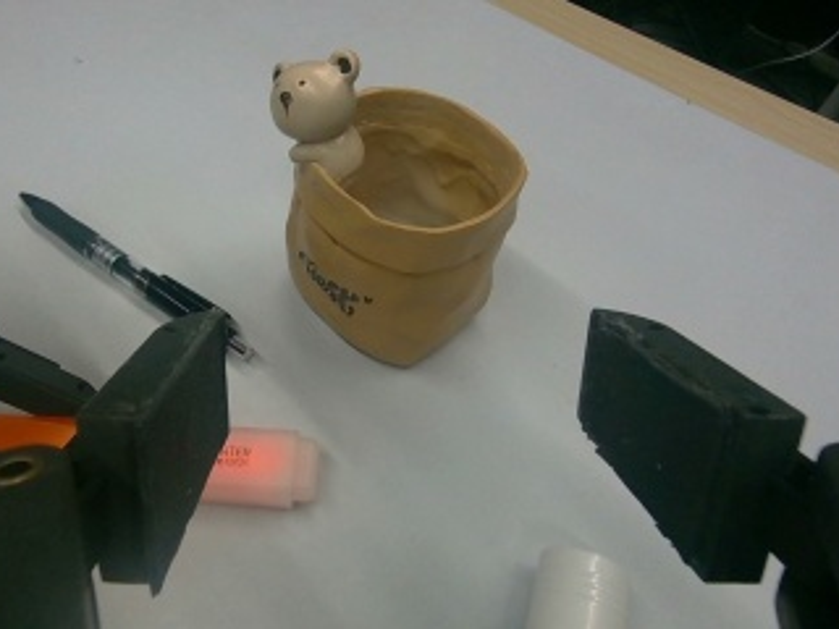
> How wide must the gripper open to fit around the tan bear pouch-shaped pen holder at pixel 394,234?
7.1 centimeters
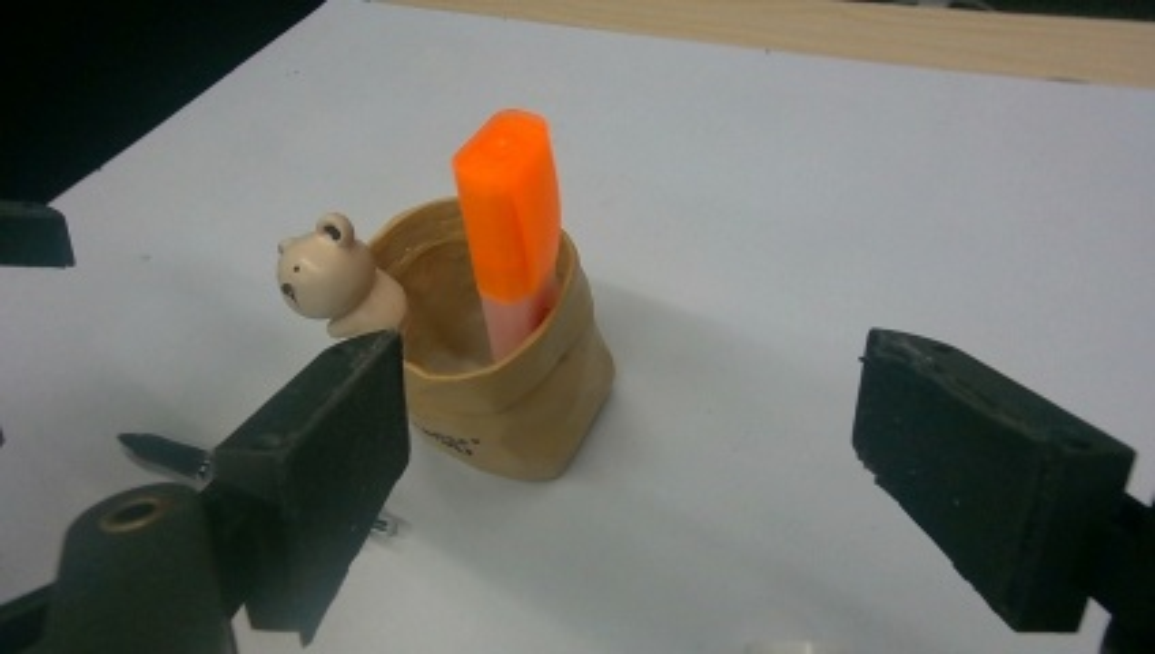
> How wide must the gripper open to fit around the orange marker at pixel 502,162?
2.2 centimeters
